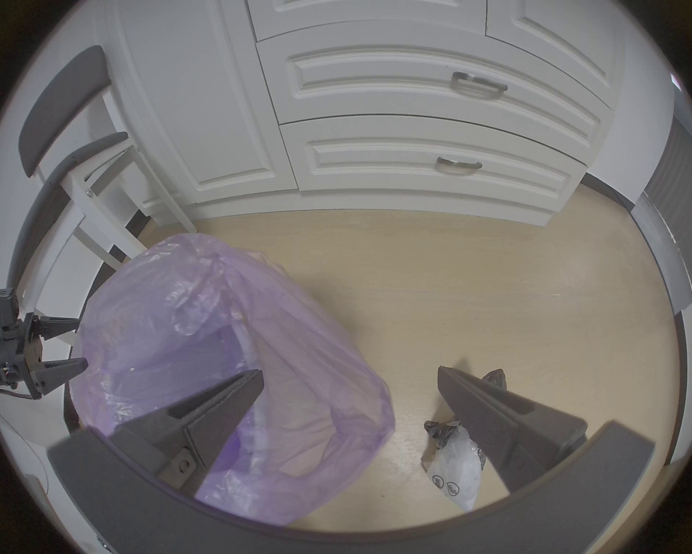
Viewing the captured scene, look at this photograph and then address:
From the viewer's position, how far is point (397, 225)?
493 mm

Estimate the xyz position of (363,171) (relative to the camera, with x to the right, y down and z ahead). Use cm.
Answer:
(4.2, -25.1, 41.8)

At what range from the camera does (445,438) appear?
0.21m

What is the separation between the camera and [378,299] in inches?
15.36

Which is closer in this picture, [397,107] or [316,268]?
[397,107]

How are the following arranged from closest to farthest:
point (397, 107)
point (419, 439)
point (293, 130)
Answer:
point (419, 439) < point (397, 107) < point (293, 130)

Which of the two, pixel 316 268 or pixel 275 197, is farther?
pixel 275 197

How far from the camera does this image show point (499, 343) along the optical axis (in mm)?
309

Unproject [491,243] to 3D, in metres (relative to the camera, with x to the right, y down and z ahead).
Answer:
(0.393, -0.091, 0.435)

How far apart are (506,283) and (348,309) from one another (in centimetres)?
38.3

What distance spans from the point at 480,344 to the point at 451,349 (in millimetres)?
66

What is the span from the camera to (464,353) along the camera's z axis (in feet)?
1.02

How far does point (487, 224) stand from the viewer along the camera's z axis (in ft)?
1.54

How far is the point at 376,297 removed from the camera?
39.3 centimetres

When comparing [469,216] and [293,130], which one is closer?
[293,130]

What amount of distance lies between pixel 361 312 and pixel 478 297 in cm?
26.2

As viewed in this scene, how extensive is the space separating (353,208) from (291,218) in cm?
18.8

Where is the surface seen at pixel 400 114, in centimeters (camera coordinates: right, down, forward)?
(10.5, -31.6, 29.4)

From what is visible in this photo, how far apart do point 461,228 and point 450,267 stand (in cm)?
14.8

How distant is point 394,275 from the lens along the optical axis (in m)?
0.42

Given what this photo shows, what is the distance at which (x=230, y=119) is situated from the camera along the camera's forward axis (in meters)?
0.31

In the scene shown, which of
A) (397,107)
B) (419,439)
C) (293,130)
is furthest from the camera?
(293,130)

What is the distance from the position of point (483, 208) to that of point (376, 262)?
1.191ft
